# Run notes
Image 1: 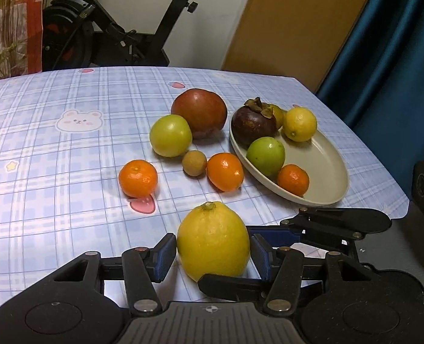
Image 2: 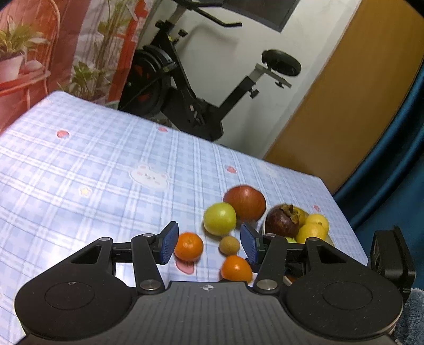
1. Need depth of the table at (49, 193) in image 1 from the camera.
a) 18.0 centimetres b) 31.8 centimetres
a
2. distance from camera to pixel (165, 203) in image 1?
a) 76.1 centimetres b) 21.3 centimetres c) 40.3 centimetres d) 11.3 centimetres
b
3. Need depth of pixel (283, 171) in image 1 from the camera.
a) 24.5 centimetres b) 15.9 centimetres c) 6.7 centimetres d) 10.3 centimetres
a
